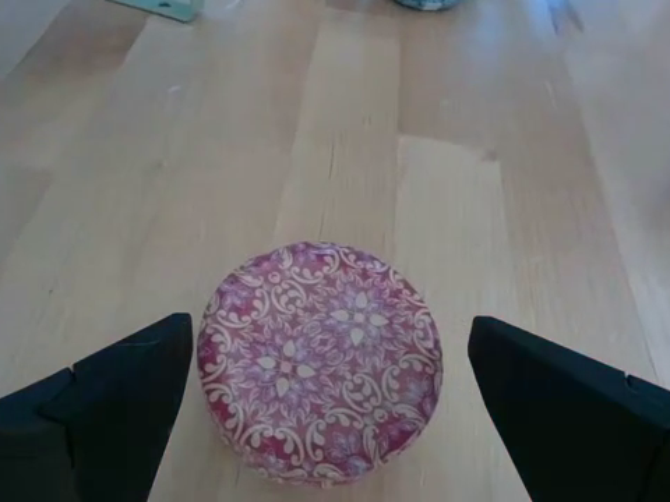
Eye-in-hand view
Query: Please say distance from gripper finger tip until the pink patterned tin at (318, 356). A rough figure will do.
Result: 6 millimetres
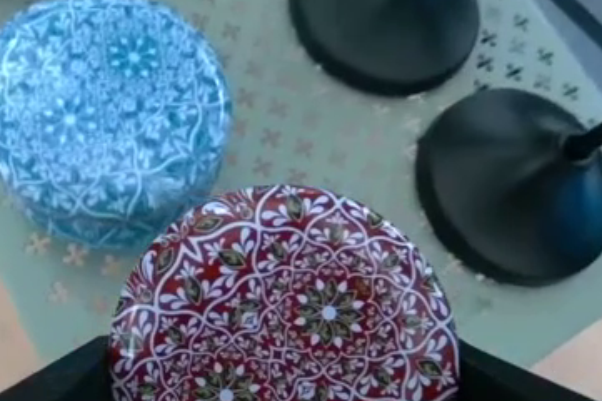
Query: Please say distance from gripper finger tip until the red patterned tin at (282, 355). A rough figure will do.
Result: 20 millimetres
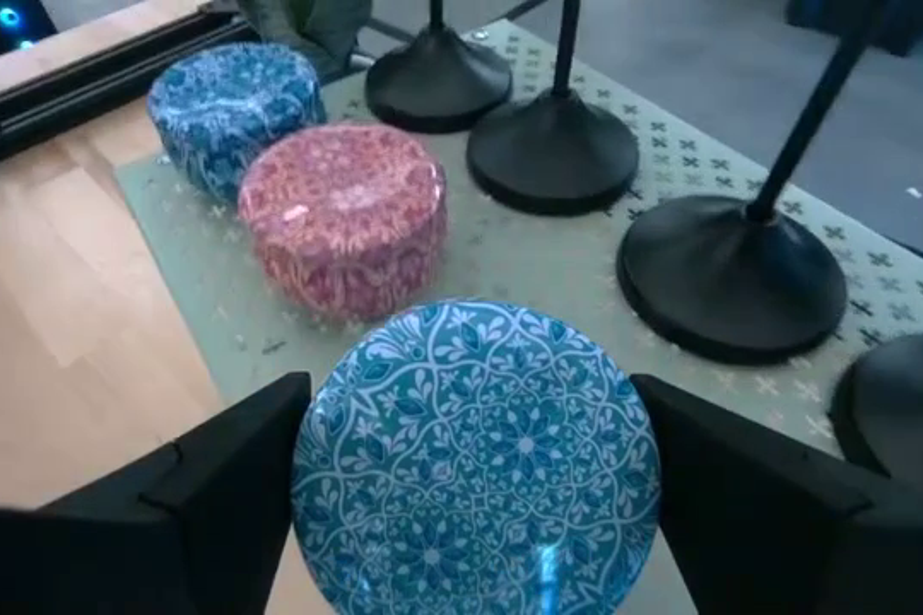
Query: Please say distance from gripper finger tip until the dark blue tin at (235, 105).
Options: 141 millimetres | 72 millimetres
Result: 141 millimetres
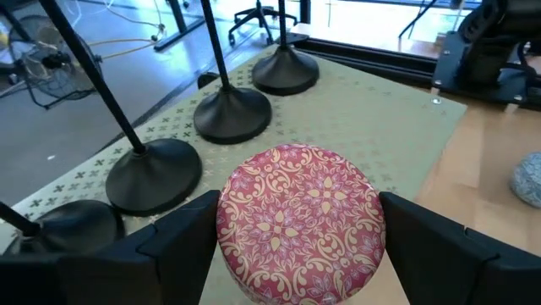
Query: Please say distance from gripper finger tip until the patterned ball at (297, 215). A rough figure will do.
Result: 13 millimetres
